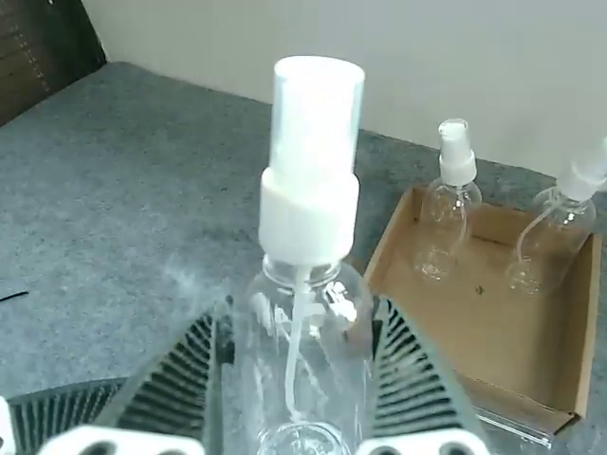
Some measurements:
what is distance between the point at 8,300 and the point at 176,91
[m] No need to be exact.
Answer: 0.34 metres
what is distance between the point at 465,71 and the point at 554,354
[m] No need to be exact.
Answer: 0.25 metres
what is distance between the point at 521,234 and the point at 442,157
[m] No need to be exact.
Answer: 0.11 metres
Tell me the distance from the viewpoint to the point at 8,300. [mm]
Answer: 384 millimetres
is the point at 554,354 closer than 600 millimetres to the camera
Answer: yep
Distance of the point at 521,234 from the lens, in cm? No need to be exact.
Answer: 34 centimetres
